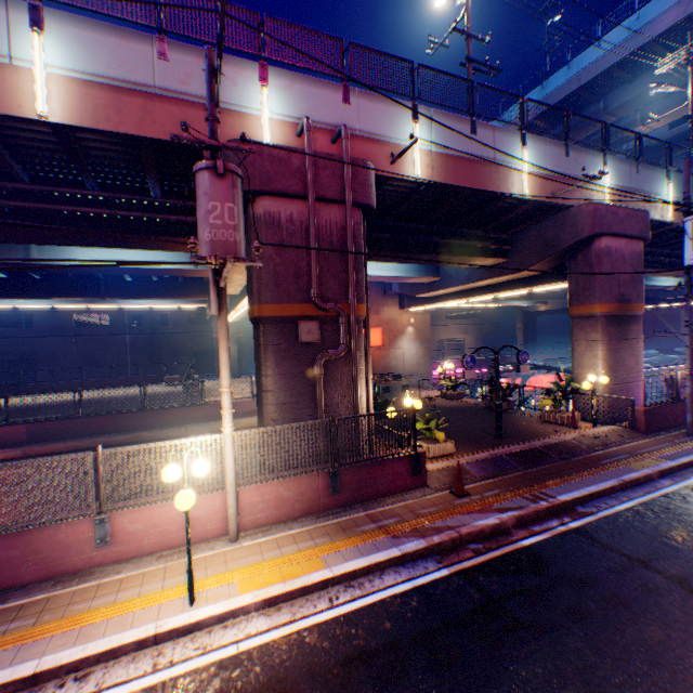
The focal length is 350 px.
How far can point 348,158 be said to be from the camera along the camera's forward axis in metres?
9.64

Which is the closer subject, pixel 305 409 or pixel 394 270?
pixel 305 409

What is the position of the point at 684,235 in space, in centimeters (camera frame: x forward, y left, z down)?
(1188, -1160, -380)

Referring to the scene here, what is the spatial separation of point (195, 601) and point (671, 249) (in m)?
32.7

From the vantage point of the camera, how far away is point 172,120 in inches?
349

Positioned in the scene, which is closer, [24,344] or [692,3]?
[692,3]

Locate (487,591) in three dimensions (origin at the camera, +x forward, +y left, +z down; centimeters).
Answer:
(579, -236, 410)

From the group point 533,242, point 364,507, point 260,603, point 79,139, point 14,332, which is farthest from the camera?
point 14,332

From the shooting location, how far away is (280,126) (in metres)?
9.95

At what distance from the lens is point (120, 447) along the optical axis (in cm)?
642

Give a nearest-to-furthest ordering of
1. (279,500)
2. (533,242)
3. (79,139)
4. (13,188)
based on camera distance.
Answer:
(279,500)
(79,139)
(13,188)
(533,242)

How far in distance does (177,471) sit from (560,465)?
10.6m

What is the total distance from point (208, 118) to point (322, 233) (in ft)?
12.2

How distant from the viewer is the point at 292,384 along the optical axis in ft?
30.9

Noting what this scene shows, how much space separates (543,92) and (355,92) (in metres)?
32.2

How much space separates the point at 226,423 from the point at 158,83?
8.65 meters

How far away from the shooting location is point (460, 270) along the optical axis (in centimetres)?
2111

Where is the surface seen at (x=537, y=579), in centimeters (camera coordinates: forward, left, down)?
(602, -332, 405)

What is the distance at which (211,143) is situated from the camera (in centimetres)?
682

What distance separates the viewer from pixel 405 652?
4742mm

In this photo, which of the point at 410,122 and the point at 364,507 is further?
the point at 410,122

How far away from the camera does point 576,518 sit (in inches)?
312

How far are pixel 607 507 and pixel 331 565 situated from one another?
6.87m
